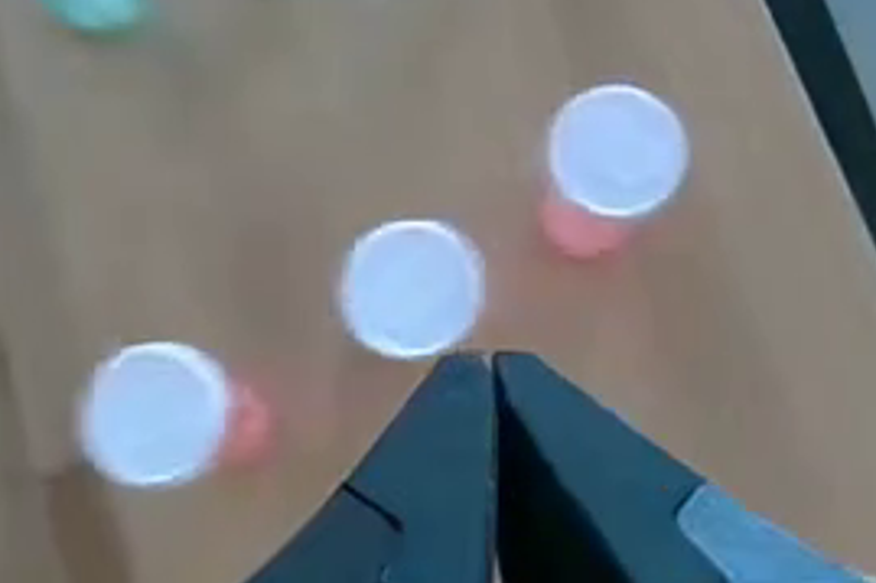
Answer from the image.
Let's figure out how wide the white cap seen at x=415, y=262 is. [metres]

0.027 metres

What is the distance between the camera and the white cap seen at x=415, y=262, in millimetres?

The camera is 200 millimetres from the white cap seen at x=415, y=262.

